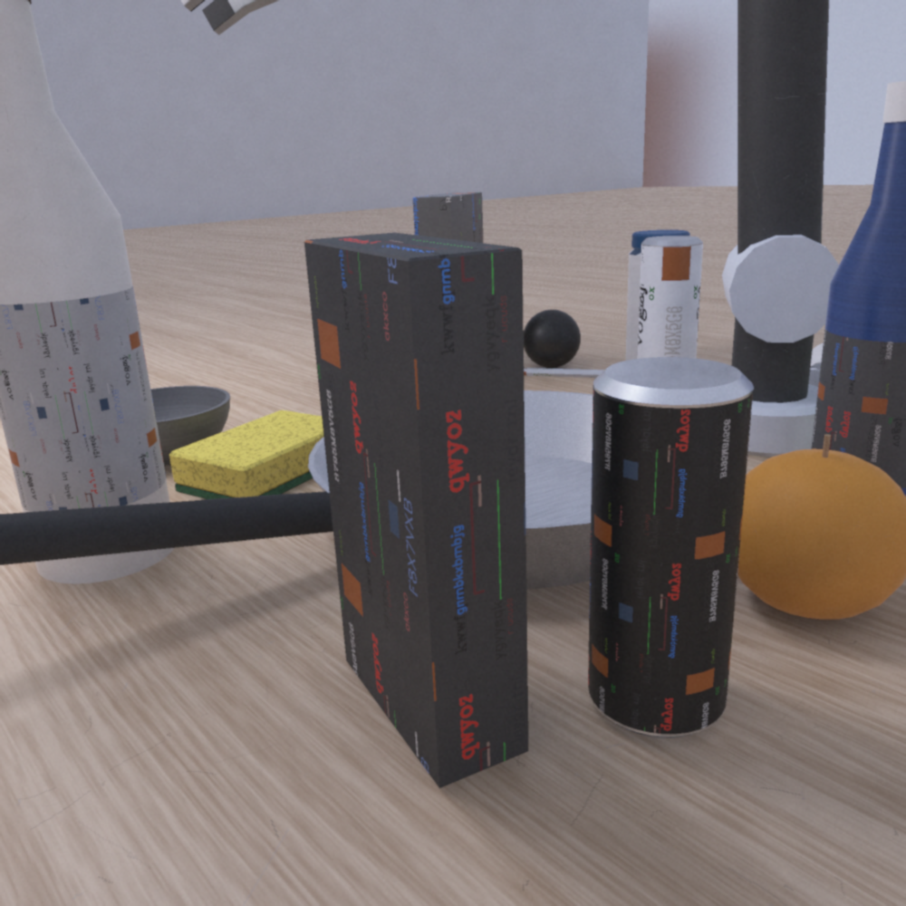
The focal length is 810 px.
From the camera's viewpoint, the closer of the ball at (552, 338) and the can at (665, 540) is the can.
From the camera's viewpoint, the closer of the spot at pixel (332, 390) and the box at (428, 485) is the box at (428, 485).
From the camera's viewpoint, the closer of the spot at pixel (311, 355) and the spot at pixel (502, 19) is the spot at pixel (311, 355).
